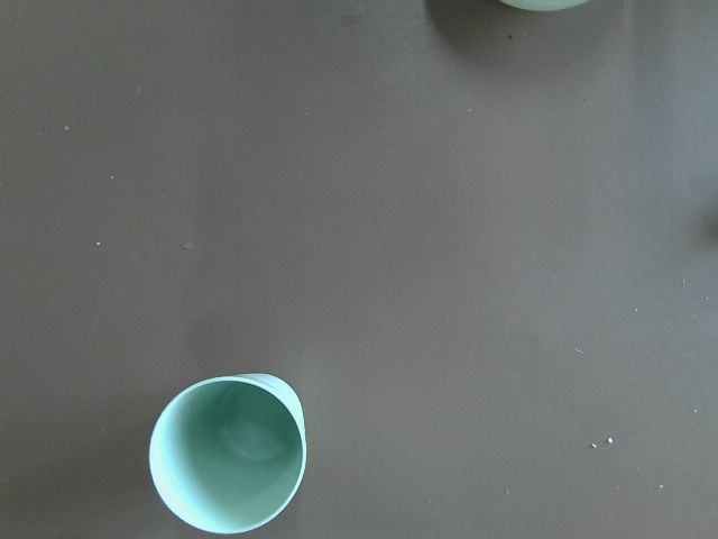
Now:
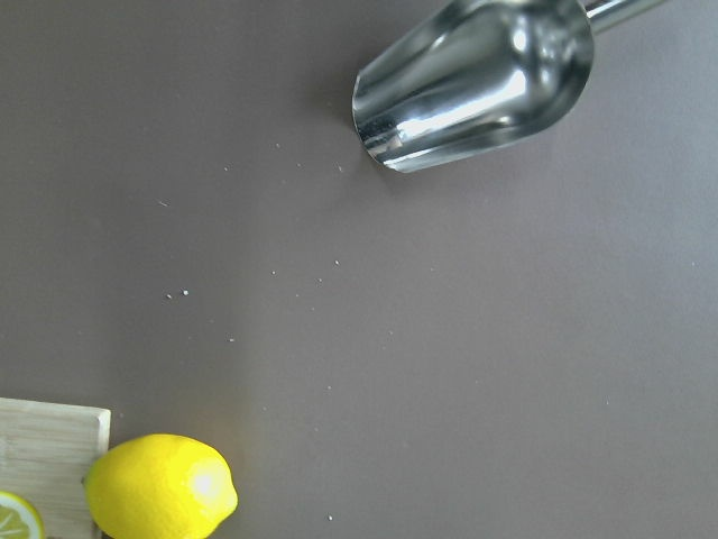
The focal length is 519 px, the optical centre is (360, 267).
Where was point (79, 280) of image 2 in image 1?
[503, 437]
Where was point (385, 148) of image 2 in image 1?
out of view
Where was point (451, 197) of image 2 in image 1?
out of view
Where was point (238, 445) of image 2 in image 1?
out of view
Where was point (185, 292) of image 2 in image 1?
[610, 440]
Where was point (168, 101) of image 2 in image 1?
[575, 250]
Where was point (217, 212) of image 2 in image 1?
[632, 354]
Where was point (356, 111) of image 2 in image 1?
out of view
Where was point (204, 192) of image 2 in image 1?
[618, 335]
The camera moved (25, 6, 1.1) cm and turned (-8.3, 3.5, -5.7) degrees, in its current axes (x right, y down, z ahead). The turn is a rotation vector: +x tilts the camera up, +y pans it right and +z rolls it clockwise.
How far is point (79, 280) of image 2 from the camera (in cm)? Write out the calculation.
In image 1: (503, 437)
Lens distortion: small
Without the rotation = (503, 437) rotated by (8.3, -3.5, 5.7) degrees = (452, 366)
Disparity in x = 452 - 79 = 373 px
Pixels from centre = 452 - 360 = 92 px
Depth = (focal length · move right - pixels from centre · move ahead) / disparity = (519 · 25 - 92 · 1.1) / 373 = (12975 - 101.2) / 373 = 12873.8 / 373 = 34.5 cm
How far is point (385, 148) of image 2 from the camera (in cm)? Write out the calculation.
In image 1: out of view, so can't triangulate
Depth by eye ≈ 34.0 cm
